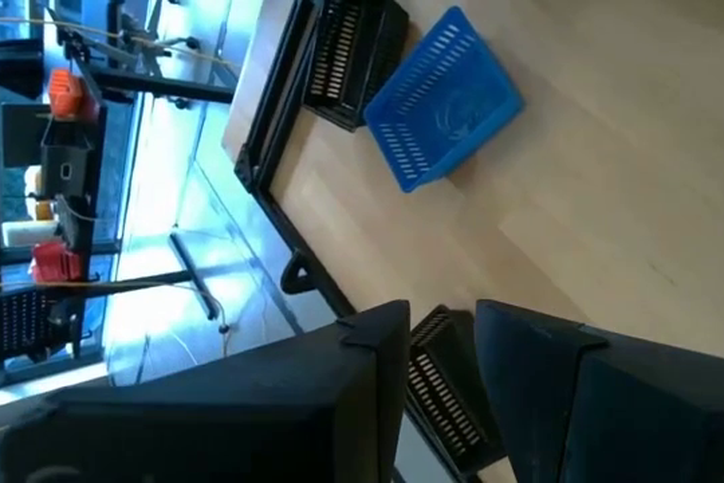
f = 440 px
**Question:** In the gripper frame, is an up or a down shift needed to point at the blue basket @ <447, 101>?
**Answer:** up

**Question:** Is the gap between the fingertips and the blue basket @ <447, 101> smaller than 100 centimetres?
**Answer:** yes

